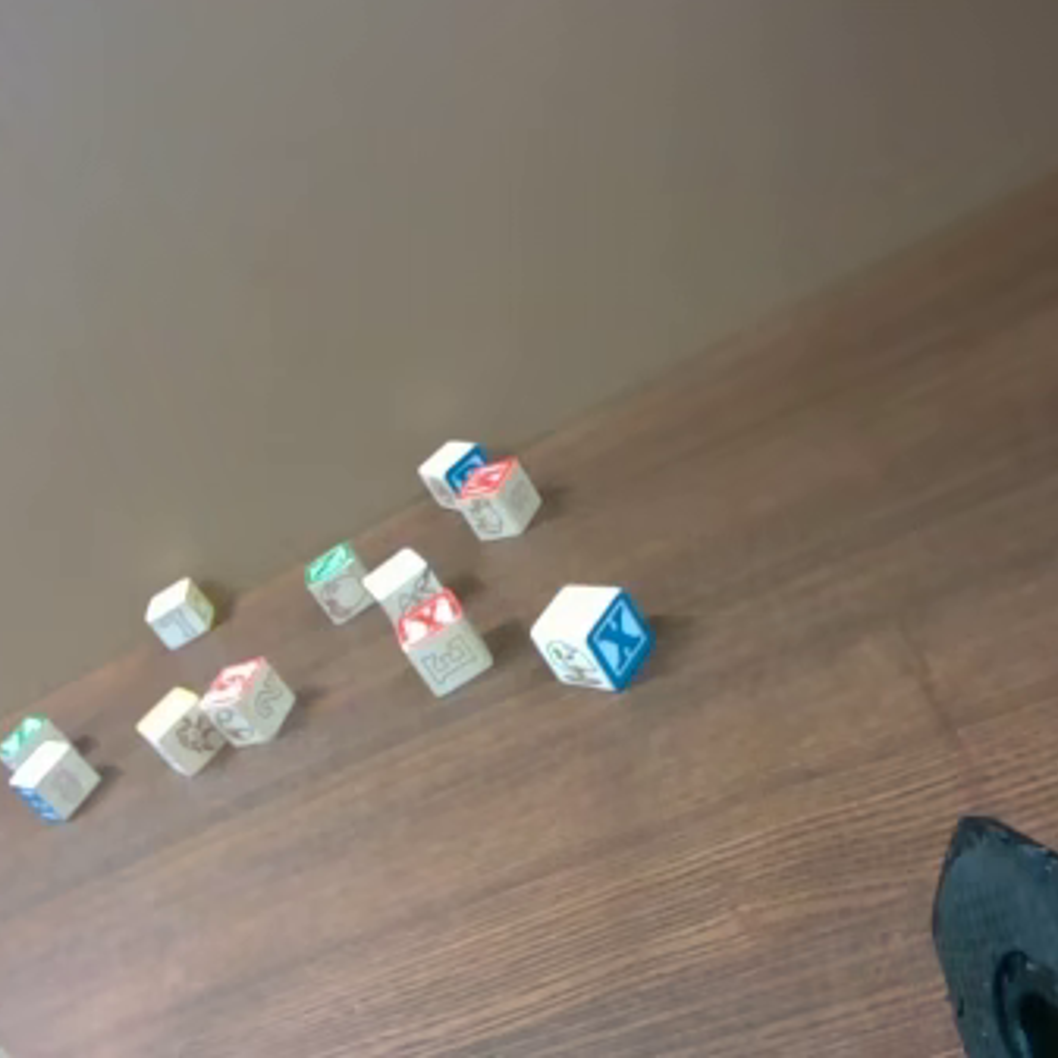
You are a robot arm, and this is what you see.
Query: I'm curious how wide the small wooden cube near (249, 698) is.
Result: 4.2 cm
